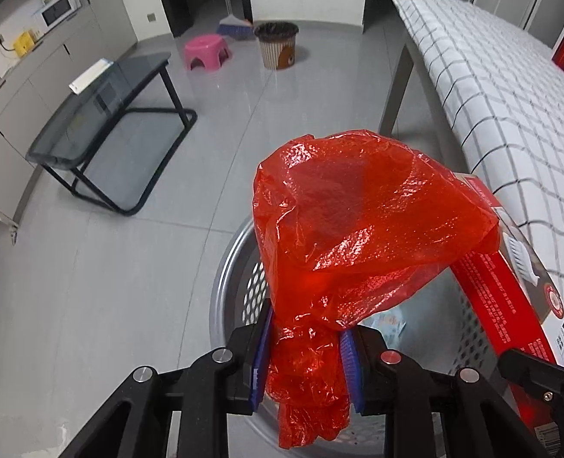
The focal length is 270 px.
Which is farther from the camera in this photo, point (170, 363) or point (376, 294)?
point (170, 363)

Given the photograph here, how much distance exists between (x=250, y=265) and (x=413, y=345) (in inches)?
11.38

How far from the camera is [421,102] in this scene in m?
1.228

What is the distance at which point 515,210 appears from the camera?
0.176m

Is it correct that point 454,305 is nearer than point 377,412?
No

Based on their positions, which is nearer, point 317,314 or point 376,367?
point 376,367

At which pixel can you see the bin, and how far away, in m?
(237, 278), 0.206 m

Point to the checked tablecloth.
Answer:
(521, 123)

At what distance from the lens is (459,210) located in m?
0.081

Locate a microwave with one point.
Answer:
[59,10]

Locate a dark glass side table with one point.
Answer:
(103, 123)

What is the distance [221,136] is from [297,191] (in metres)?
1.277

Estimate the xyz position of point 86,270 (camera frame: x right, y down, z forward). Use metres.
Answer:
(-0.946, 0.184, 1.001)

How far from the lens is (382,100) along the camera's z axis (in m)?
1.274

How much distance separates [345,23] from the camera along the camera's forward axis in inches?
67.13

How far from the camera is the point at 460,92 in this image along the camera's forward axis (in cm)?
26.7

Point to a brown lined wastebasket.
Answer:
(276, 45)

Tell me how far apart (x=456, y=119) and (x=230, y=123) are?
1179mm

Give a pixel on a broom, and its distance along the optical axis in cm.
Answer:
(232, 25), 154.0 cm

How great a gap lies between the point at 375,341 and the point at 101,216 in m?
1.412

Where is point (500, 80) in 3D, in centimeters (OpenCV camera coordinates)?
(33.1, -24.1, 25.5)

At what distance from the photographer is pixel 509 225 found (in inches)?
4.23

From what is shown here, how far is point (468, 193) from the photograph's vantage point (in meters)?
0.084
